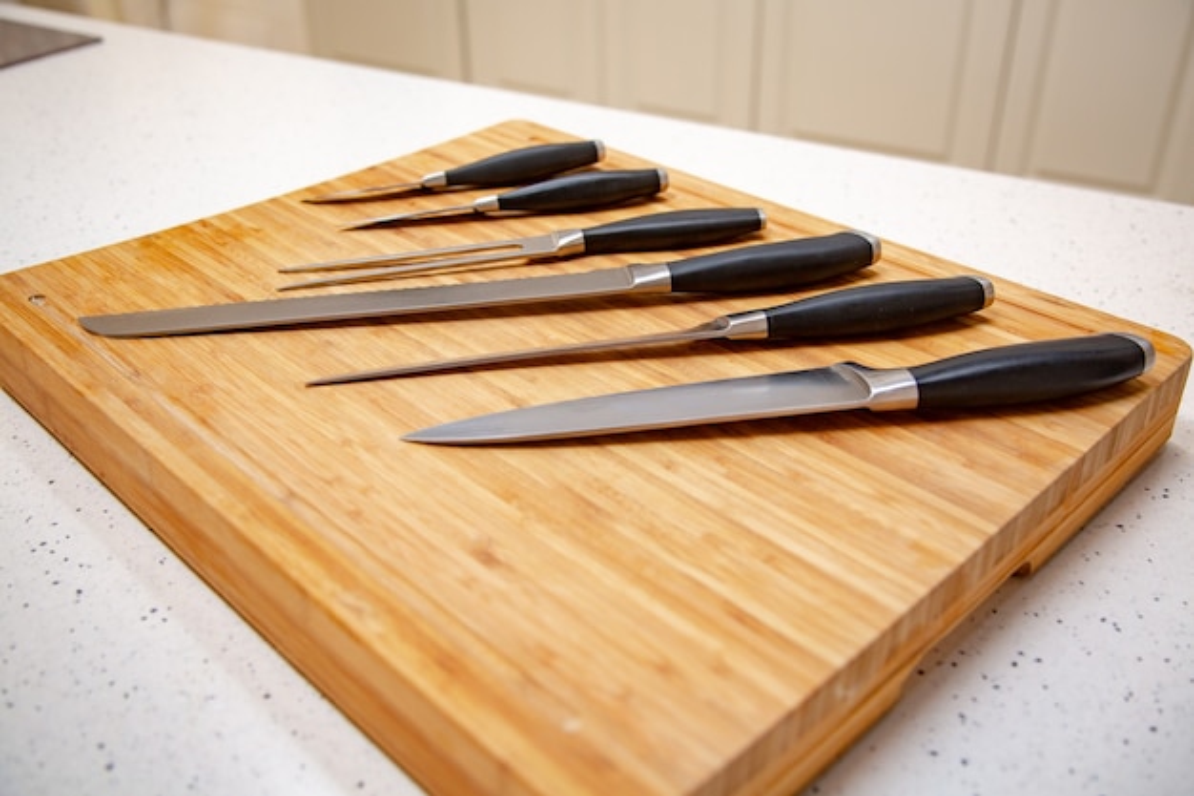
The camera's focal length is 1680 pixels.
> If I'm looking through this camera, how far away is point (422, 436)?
23.8 inches
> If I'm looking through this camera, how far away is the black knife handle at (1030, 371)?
24.0 inches
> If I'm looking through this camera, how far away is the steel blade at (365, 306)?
26.7 inches
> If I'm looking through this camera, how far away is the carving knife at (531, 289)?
26.8 inches
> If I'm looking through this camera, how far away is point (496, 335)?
26.5 inches
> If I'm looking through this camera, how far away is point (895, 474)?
23.1 inches
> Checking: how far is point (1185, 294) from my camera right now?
30.7 inches
